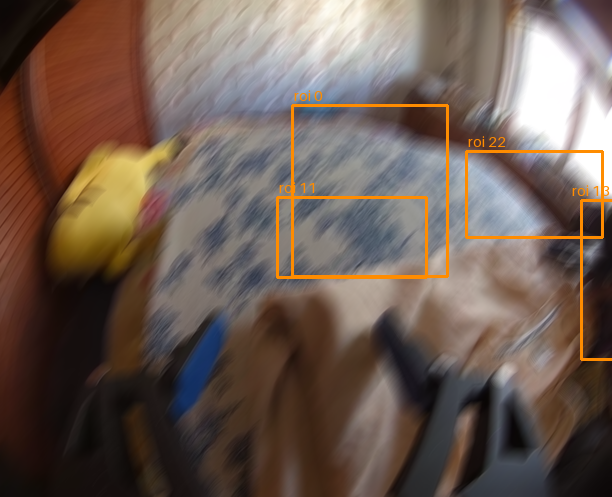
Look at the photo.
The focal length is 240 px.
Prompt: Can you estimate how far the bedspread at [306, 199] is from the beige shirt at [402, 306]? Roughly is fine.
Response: around 144 millimeters

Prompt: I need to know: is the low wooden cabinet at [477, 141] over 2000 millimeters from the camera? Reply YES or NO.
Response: NO

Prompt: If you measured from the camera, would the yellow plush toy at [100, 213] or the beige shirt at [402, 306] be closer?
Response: the beige shirt

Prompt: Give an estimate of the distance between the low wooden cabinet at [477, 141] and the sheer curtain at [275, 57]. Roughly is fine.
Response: around 1664 millimeters

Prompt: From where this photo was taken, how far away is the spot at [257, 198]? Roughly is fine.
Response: around 231 millimeters

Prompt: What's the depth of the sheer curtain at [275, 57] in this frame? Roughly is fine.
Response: around 1390 millimeters

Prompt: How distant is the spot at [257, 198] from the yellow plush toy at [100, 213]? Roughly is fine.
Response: around 412 millimeters

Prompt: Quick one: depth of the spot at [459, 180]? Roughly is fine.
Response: around 310 millimeters

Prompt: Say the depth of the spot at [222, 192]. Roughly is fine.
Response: around 237 millimeters

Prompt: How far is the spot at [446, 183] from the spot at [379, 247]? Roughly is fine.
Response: around 209 millimeters

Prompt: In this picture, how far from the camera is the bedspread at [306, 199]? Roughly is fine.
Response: around 232 millimeters

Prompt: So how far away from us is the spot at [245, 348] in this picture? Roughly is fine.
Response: around 133 millimeters

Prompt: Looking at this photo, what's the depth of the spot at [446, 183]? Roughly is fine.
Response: around 294 millimeters

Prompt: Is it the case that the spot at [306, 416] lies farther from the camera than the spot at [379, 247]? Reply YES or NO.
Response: NO

